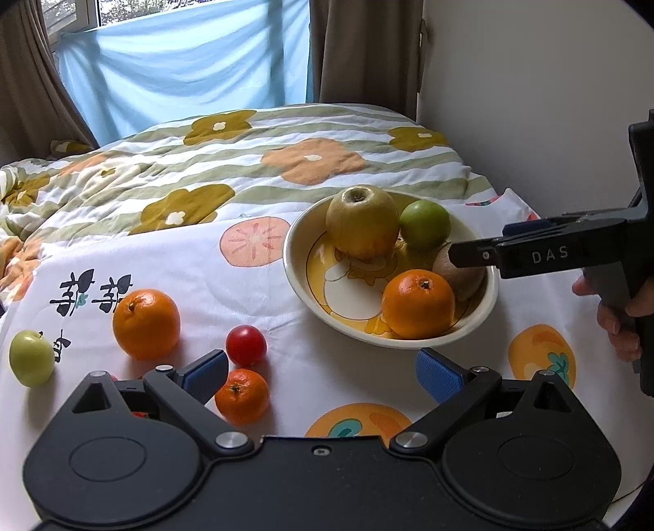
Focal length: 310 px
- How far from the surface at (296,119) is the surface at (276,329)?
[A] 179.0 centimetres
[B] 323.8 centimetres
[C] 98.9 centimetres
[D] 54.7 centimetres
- [C] 98.9 centimetres
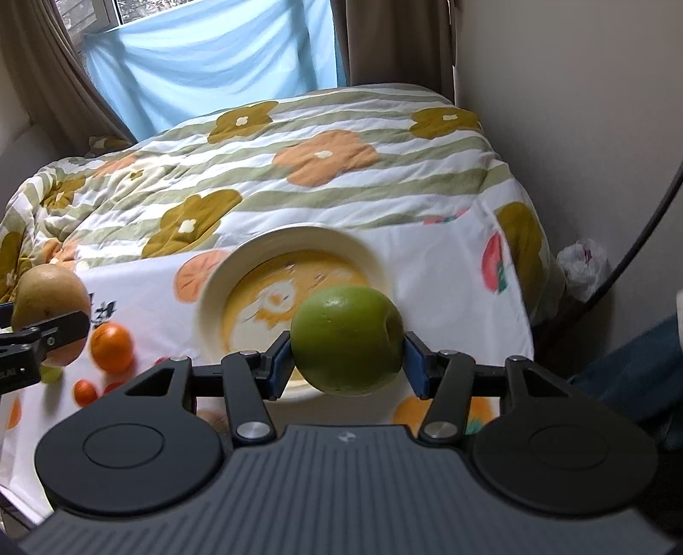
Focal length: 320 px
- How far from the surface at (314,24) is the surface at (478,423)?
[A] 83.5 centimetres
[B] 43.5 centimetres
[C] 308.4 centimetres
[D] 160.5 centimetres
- [D] 160.5 centimetres
